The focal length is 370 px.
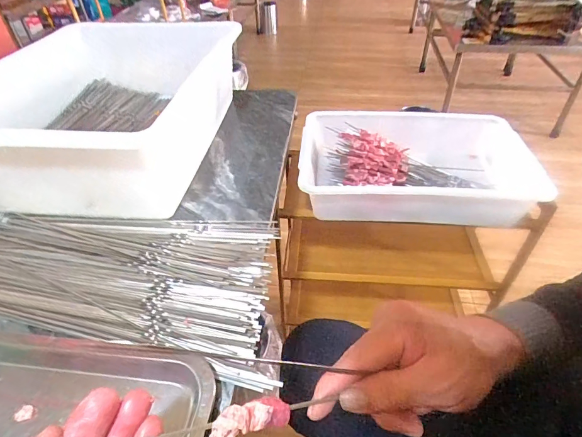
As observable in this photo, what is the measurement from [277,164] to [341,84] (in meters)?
2.142

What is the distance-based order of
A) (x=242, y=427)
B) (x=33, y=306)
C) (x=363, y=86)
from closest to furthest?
1. (x=242, y=427)
2. (x=33, y=306)
3. (x=363, y=86)

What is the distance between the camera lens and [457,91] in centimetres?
191.0

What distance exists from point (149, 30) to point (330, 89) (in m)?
1.932

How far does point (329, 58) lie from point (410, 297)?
2.123m

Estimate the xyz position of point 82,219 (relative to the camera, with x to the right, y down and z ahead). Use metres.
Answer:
(-0.255, 0.001, 0.453)

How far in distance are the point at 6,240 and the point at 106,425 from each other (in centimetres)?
34.0

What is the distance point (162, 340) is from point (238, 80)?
1.763 meters

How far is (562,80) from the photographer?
1906 mm

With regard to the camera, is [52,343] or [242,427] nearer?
[242,427]

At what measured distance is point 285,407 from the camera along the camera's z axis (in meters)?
0.237

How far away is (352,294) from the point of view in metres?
0.968

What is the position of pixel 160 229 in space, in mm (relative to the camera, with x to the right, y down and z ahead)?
(-156, 13, 441)

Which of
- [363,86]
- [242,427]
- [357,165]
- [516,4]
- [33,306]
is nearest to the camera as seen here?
[242,427]

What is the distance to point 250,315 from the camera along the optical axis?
347mm

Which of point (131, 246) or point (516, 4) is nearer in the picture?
point (131, 246)

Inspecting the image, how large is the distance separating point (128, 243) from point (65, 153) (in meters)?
0.112

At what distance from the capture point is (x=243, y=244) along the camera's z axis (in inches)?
16.43

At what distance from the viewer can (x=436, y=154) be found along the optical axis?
0.811 m

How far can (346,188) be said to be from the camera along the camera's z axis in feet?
1.952

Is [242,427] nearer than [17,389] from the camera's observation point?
Yes

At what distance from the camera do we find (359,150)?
677mm

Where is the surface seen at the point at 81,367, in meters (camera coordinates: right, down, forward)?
(-0.180, 0.128, 0.317)
